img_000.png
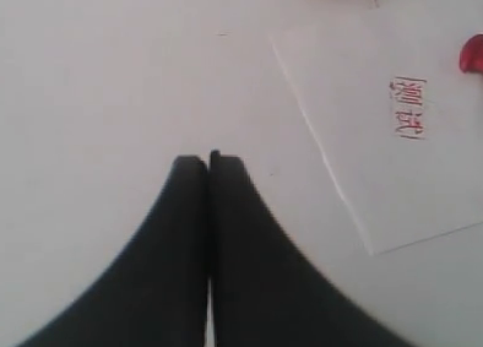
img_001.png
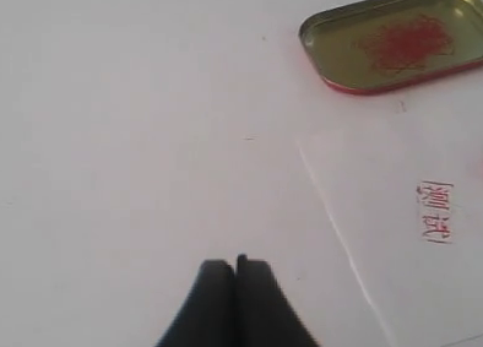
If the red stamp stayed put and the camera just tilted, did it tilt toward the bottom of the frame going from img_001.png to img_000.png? Yes
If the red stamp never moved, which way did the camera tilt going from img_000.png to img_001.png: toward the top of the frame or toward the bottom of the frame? Toward the top of the frame
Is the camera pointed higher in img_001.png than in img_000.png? Yes
